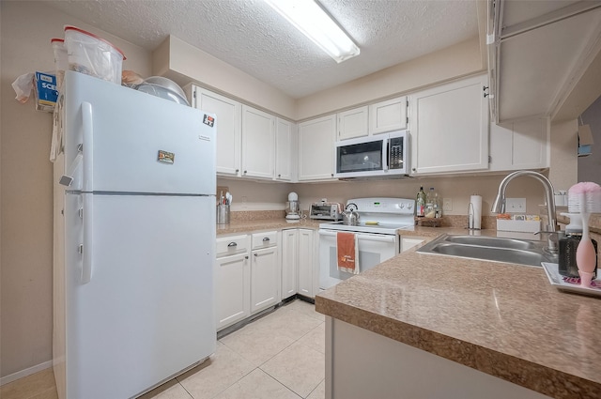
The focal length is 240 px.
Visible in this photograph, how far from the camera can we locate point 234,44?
1.99 m

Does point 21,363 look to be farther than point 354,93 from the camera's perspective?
No

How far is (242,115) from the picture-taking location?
2451mm

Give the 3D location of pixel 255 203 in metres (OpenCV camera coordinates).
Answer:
(-0.55, 0.05, 2.99)

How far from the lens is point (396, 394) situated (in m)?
0.52

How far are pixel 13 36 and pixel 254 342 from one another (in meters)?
2.62

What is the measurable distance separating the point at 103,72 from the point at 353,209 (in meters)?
2.37

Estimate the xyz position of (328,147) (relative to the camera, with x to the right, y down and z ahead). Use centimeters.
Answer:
(32, -60, 279)

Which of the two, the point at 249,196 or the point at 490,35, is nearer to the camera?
the point at 490,35

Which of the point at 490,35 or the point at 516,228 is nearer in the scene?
the point at 490,35

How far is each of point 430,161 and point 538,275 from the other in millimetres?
1567

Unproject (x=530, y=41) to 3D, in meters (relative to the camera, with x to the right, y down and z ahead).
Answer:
(0.83, -0.57, 0.88)

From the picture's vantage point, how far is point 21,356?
1525mm

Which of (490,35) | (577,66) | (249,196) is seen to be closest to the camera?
(490,35)

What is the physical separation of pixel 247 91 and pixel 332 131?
1007 millimetres

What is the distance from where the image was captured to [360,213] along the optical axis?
279 cm

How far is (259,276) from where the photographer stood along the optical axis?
7.39ft

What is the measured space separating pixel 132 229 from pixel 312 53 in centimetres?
192

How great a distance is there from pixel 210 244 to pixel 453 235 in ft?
5.48

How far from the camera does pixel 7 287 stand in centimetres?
151

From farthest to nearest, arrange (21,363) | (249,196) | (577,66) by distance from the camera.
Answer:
1. (249,196)
2. (21,363)
3. (577,66)

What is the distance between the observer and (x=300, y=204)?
3.40m

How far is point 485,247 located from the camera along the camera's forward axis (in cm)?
138
